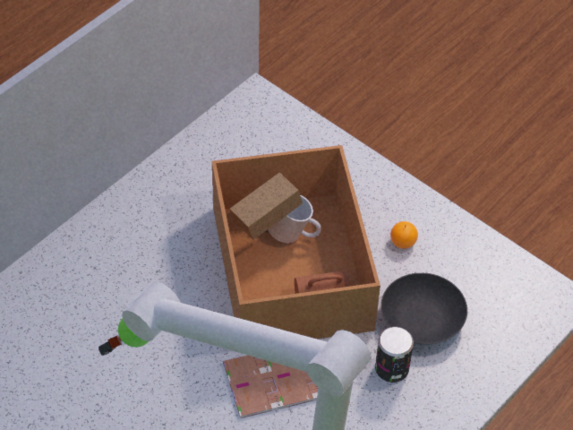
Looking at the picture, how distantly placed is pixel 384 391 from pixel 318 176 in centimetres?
55.5

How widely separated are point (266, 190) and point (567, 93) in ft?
6.12

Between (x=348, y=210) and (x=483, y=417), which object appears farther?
(x=348, y=210)

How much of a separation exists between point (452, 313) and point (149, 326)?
35.32 inches

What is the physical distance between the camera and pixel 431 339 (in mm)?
3144

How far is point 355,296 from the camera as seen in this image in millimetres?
3053

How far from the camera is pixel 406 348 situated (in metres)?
3.01

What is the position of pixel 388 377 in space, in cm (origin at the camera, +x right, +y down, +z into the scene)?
(21.6, 34.6, 307.3)

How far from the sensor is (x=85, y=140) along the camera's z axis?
10.576 feet

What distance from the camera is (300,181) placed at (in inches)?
131.74

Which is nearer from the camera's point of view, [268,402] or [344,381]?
[344,381]

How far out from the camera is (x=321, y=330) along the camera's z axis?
313.1 centimetres

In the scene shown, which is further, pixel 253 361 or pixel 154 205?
pixel 154 205

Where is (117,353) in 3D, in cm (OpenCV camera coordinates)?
(-36.5, 29.9, 312.2)

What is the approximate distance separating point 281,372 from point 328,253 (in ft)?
1.12

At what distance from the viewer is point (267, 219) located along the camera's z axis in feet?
10.45

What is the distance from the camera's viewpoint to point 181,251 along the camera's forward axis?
329.9 centimetres
